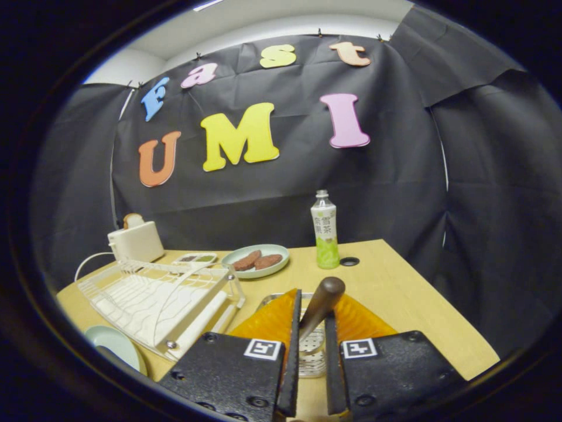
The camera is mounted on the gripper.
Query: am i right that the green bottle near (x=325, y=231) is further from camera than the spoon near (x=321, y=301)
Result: yes
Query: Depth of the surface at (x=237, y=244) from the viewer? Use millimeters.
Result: ~779 millimeters
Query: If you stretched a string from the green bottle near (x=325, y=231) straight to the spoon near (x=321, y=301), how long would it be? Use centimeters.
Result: ~34.4 centimeters
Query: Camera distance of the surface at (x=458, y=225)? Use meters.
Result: ~0.511 meters
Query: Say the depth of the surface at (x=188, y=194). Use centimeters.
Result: ~78.9 centimeters
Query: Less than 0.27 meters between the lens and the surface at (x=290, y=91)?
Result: no
